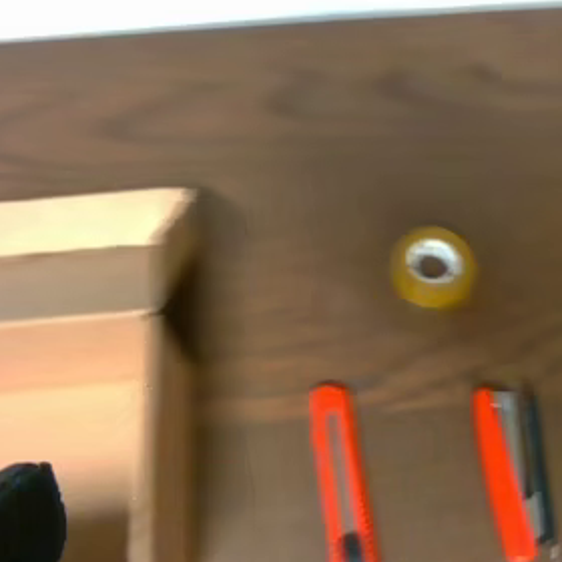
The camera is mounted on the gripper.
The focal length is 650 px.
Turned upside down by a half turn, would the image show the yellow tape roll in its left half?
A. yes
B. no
A
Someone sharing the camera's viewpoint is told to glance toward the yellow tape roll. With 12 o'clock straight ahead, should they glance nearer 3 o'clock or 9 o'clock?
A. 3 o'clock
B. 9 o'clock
A
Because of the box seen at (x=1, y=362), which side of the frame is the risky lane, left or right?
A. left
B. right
A
